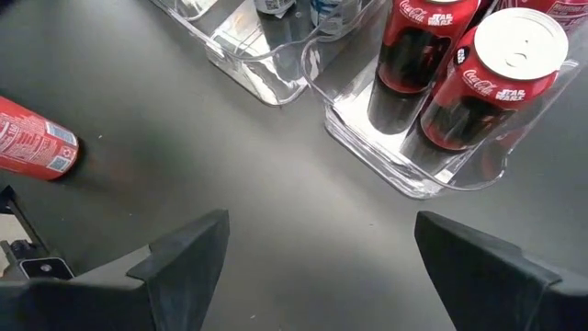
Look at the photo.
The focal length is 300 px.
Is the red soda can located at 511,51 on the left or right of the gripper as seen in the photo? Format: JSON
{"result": "right"}
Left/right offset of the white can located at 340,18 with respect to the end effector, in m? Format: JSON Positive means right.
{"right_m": 0.039}
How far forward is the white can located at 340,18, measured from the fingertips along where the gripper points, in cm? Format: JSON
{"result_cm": 26.9}
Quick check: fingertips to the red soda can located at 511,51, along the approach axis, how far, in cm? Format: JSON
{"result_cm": 11.1}
